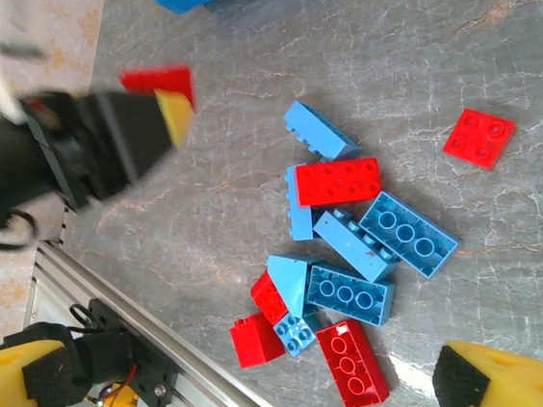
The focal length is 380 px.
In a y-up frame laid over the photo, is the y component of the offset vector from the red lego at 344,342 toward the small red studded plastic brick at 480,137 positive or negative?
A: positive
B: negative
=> A: positive
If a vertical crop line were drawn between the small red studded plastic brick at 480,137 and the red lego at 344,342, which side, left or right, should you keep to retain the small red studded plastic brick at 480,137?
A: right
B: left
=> A: right
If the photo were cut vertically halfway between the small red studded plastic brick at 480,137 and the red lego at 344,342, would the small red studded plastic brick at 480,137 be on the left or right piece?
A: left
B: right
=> B: right
